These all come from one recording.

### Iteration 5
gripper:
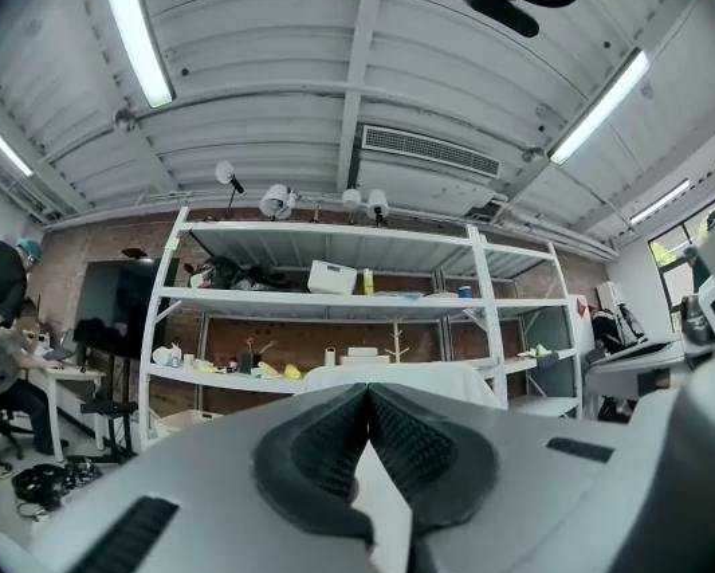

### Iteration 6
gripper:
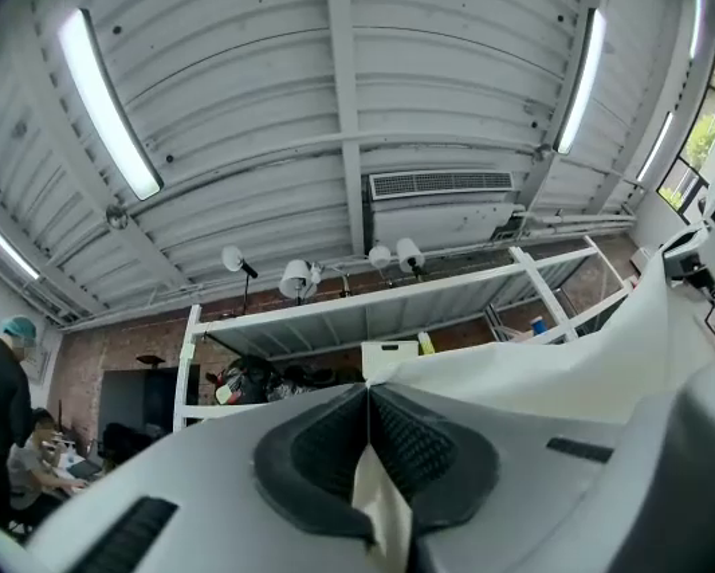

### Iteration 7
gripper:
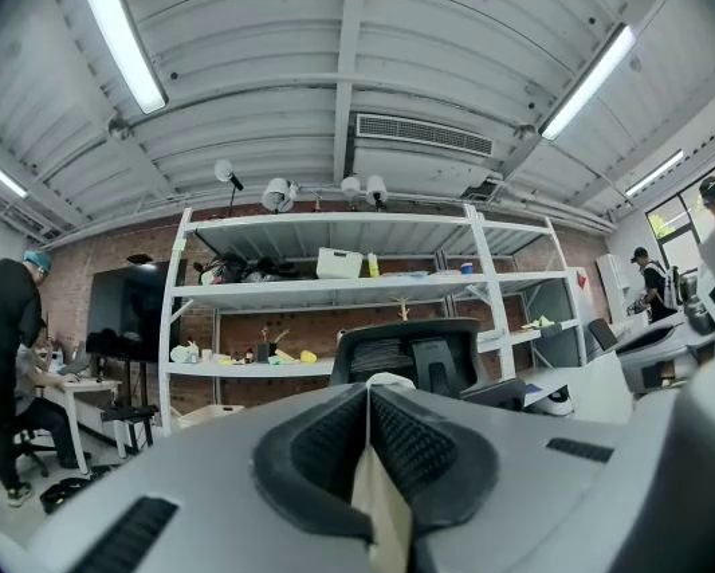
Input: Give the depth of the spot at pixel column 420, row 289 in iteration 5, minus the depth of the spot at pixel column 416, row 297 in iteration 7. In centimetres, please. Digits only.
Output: 24
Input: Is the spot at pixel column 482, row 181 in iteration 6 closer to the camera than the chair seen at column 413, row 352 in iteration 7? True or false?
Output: False.
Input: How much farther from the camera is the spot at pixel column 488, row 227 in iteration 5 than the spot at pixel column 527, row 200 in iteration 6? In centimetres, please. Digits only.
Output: 40
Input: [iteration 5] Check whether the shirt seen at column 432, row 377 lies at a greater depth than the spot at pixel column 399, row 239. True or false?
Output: False.
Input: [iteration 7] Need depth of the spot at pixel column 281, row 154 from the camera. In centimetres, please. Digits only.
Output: 170
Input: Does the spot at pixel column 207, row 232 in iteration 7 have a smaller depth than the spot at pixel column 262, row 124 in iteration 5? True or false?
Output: True.
